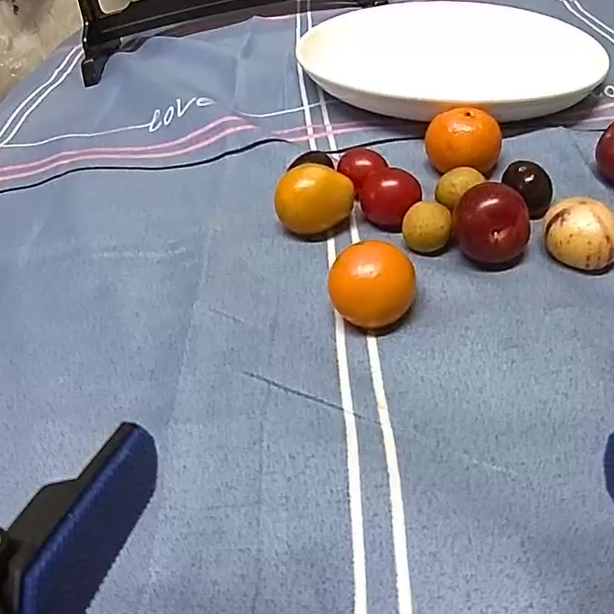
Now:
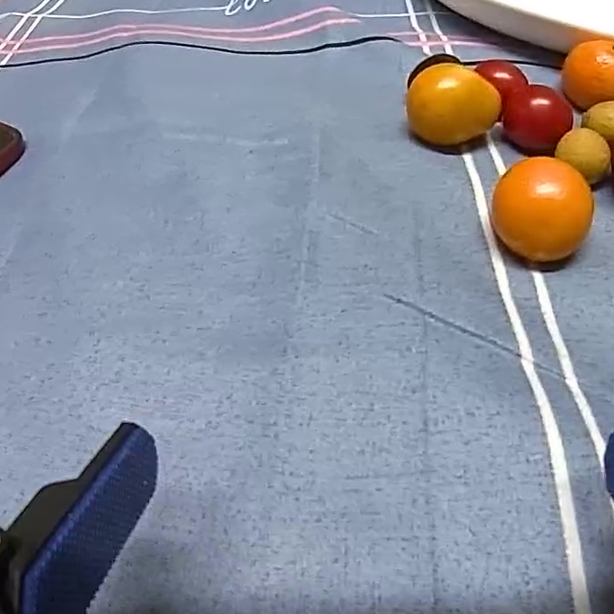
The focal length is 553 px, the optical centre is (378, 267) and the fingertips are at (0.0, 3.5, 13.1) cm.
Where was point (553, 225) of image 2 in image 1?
[372, 299]
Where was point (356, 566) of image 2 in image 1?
[206, 569]
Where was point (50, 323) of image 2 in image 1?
[15, 413]
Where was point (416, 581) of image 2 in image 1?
[245, 580]
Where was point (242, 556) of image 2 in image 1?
[136, 565]
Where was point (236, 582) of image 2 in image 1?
[131, 581]
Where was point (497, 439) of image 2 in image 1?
[311, 476]
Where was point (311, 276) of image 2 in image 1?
[191, 361]
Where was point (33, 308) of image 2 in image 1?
[3, 402]
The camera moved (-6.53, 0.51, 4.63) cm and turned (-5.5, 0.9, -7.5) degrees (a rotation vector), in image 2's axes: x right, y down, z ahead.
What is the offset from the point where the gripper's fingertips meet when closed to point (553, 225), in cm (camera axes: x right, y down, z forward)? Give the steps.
In image 1: (372, 299)
Lens distortion: small
Corrected for the turn = (372, 299) rotated by (5.5, -0.9, 7.5) degrees = (363, 244)
Parallax in x = 363 - 553 = -190 px
Pixels from centre = 363 - 378 = -15 px
Depth = (focal length * move right - pixels from centre * move ahead) / parallax = (553 * (-6.53) - (-15) * 4.63) / (-190) = (-3611.09 - (-69.45)) / (-190) = -3541.64 / (-190) = 18.6 cm
Right of the camera ≈ 6.1 cm
Down from the camera ≈ -1.5 cm
Offset = (right, down, depth) - fingertips = (6.1, -1.5, 18.6) - (0.0, 3.5, 13.1) = (6.1, -5.0, 5.5) cm
Between the fingers? no
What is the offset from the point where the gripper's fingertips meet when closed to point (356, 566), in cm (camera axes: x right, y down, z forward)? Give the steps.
In image 1: (206, 569)
Lens distortion: too large to triangulate
Depth ≈ 11.5 cm
Right of the camera ≈ -0.5 cm
Down from the camera ≈ 7.0 cm
Offset = (right, down, depth) - fingertips = (-0.5, 7.0, 11.5) - (0.0, 3.5, 13.1) = (-0.5, 3.5, -1.6) cm
Between the fingers? no
